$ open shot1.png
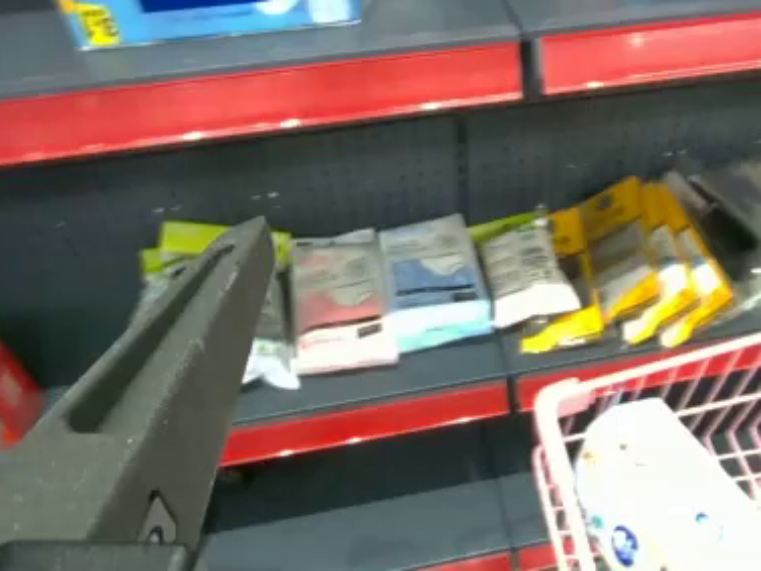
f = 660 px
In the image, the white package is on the right.
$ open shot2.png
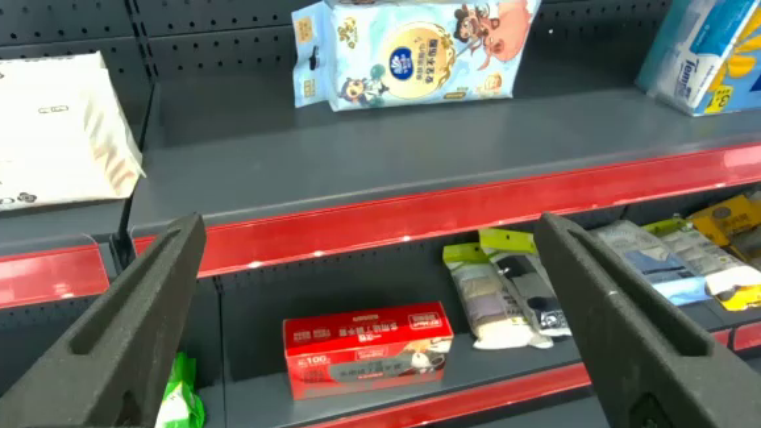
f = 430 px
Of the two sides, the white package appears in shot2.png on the left.
